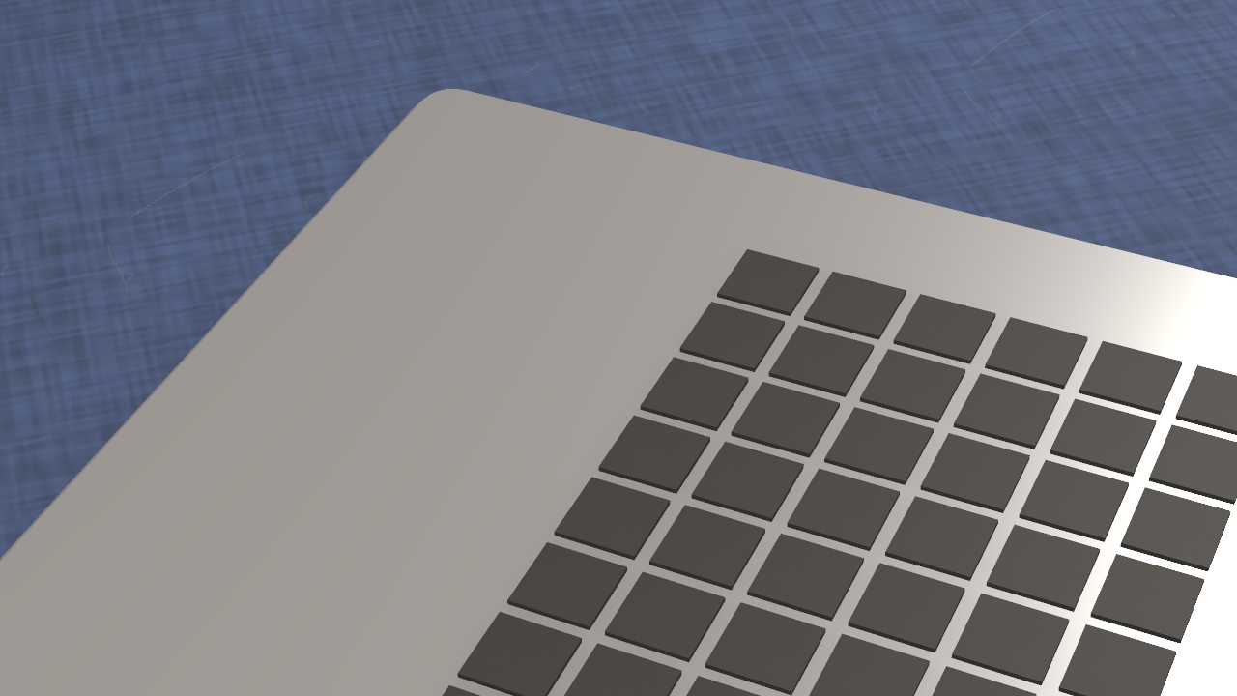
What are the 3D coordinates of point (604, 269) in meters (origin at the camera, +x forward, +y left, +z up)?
(0.508, 0.003, 0.016)

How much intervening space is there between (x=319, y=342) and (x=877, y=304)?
4.44 inches

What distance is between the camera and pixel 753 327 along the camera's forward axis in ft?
1.609

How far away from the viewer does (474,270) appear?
0.508 meters

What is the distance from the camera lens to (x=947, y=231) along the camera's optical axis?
51.5 centimetres

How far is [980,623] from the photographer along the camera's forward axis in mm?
426

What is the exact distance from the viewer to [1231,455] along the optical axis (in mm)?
458

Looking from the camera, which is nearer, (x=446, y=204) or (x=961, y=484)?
(x=961, y=484)

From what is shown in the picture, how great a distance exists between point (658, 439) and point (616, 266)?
0.183 feet

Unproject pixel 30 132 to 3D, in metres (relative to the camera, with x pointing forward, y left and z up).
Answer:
(0.572, 0.137, 0.050)

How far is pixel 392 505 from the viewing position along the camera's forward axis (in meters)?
0.454

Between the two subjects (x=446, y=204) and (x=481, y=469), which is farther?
(x=446, y=204)

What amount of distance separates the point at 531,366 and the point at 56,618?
0.348 feet

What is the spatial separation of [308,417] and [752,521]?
90 millimetres

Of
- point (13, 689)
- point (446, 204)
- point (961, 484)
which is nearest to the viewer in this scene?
point (13, 689)

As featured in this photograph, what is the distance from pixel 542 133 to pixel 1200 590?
0.188m

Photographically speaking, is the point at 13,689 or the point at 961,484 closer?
the point at 13,689

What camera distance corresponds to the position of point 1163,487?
1.487ft

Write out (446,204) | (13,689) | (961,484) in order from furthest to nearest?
(446,204), (961,484), (13,689)

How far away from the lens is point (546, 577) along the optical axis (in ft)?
1.435

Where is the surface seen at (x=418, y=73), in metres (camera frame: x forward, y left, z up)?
(0.587, 0.048, 0.066)

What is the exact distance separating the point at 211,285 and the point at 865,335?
0.466 feet

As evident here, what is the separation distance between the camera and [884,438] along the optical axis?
18.26 inches
